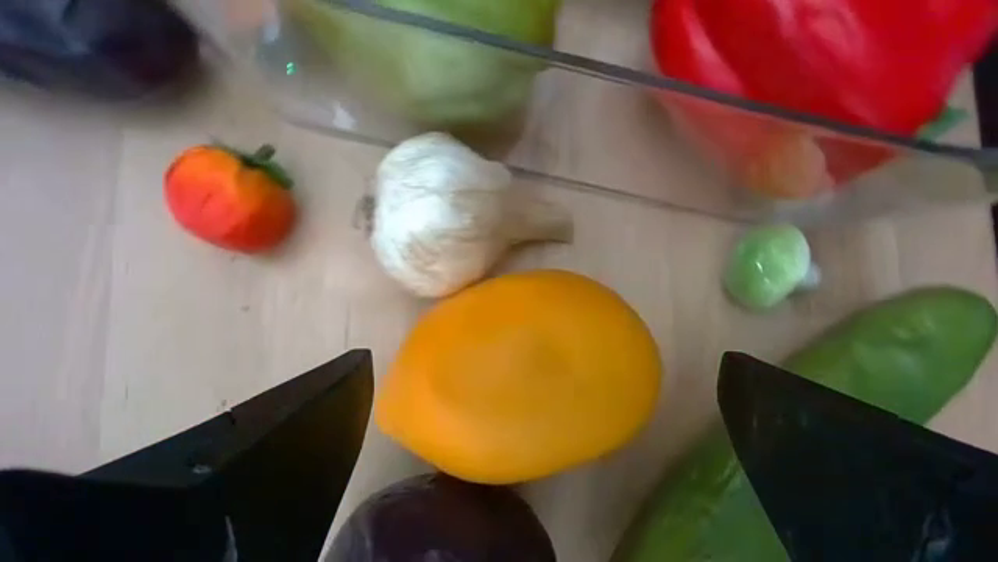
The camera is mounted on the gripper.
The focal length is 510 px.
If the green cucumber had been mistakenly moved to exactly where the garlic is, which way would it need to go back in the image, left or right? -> right
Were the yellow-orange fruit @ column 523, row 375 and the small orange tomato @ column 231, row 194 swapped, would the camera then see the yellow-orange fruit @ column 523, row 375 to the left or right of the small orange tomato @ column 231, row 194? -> left
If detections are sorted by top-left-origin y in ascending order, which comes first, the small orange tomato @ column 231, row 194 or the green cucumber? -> the small orange tomato
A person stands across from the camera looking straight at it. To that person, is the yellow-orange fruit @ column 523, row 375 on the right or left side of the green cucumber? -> right
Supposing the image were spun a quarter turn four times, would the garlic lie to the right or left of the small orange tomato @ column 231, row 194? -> right
